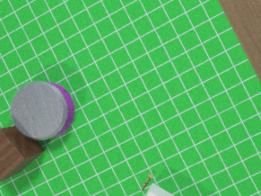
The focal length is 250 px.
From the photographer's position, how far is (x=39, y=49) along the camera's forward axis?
15.86 inches

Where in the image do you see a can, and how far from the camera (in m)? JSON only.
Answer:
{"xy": [42, 110], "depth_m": 0.364}

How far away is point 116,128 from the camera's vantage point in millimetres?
381

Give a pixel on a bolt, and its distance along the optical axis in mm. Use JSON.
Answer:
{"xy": [150, 176], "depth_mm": 364}

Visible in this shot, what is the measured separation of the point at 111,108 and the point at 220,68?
17.2cm

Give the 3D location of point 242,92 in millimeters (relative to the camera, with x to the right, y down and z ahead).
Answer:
(163, -8, 347)

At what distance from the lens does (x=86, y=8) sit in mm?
389

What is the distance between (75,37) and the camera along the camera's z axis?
392 mm

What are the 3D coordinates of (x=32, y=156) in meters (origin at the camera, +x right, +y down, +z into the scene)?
(-0.140, 0.085, 0.371)

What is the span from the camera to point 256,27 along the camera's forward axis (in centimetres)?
115.7

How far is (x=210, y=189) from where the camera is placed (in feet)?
1.167

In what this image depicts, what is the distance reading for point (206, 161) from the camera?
1.170 feet

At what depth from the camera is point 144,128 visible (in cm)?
37.4
